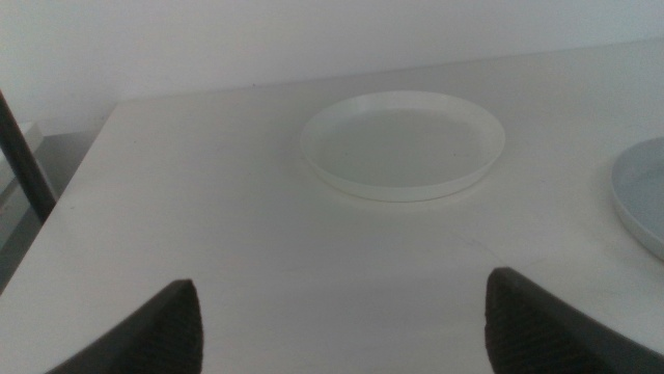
Question: What's the forward offset of the dark thin pole @ (17, 152) from the fingertips along the tool axis (centimeters)? Round it.
Answer: 29 centimetres

Question: Is the target, the dark thin pole @ (17, 152), left or right of where the fingers are?
Answer: Left

